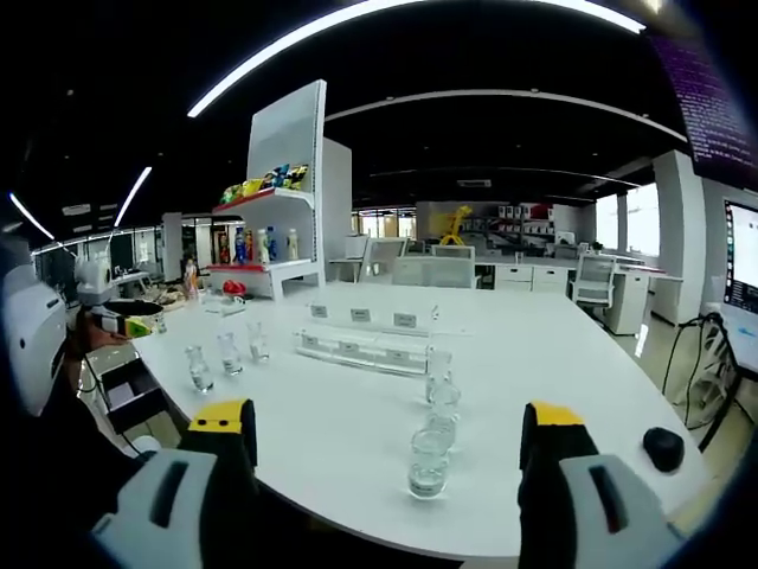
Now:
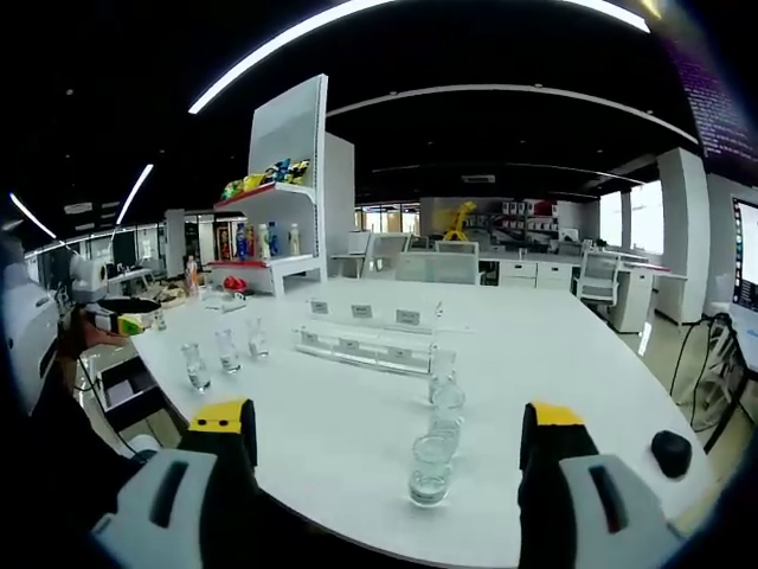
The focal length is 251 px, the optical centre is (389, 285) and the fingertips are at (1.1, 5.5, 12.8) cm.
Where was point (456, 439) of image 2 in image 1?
[453, 434]
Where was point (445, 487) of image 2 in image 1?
[443, 480]
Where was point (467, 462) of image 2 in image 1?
[464, 458]
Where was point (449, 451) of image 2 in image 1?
[445, 444]
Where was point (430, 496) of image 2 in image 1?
[429, 487]
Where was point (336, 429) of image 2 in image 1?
[337, 428]
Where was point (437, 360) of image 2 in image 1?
[434, 361]
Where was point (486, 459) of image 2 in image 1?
[482, 455]
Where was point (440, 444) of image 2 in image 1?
[437, 438]
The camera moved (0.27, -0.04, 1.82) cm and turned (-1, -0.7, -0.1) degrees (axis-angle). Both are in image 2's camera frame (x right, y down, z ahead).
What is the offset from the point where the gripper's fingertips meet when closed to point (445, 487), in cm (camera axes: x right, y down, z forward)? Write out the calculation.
In image 1: (443, 480)
Lens distortion: too large to triangulate
Estimated depth ≈ 18.5 cm
Right of the camera ≈ 5.6 cm
Down from the camera ≈ 20.1 cm
From the fingertips = (right, down, depth) - fingertips = (5.6, 20.1, 18.5) - (1.1, 5.5, 12.8) = (4.5, 14.6, 5.7) cm
Would closing now pinch that exact spot? no
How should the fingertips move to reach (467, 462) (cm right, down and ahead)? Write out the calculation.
In image 1: (464, 458)
Lens distortion: too large to triangulate
Estimated depth ≈ 24.7 cm
Right of the camera ≈ 9.8 cm
Down from the camera ≈ 22.3 cm
From the fingertips = (right, down, depth) - fingertips = (9.8, 22.3, 24.7) - (1.1, 5.5, 12.8) = (8.7, 16.8, 11.9) cm
Would closing now pinch that exact spot? no
